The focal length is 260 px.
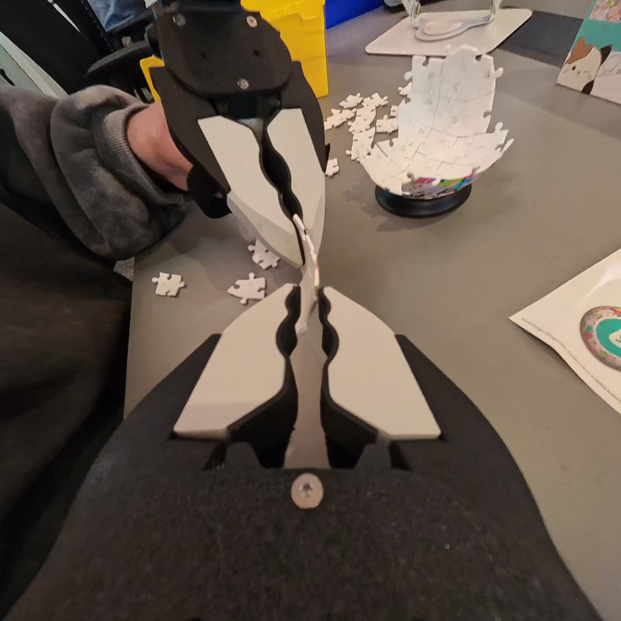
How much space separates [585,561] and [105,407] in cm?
32.8

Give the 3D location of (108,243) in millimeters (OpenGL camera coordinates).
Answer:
(-221, 73, -285)

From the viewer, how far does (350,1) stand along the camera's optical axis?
1.903 feet

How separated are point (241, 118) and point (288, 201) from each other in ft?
0.20

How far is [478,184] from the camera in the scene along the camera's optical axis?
0.838ft

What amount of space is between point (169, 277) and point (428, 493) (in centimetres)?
29.9

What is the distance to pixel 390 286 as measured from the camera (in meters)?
0.22

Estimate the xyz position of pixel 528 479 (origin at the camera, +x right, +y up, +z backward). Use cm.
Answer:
(11.6, -9.0, -13.8)

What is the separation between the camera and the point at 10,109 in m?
0.24

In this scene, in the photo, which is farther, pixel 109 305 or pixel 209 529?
pixel 109 305

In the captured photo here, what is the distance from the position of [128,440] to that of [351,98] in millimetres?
500

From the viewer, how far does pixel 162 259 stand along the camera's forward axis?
0.983 feet

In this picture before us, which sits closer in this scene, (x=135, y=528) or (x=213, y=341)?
(x=135, y=528)

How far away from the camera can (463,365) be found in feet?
0.57

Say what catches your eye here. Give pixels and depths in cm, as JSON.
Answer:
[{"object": "puzzle ball", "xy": [440, 151], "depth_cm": 26.6}]

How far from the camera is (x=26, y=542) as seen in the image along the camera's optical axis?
198 millimetres

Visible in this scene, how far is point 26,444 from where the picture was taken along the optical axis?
18.4 cm

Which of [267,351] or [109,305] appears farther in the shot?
[109,305]
